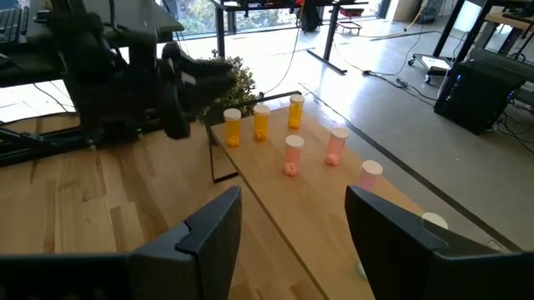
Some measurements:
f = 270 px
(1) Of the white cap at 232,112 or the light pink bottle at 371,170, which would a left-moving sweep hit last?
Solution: the white cap
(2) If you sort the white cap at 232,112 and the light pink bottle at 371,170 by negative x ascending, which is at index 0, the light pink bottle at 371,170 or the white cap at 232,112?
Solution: the light pink bottle
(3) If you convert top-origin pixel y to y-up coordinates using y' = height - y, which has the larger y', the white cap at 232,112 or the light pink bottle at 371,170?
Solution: the white cap
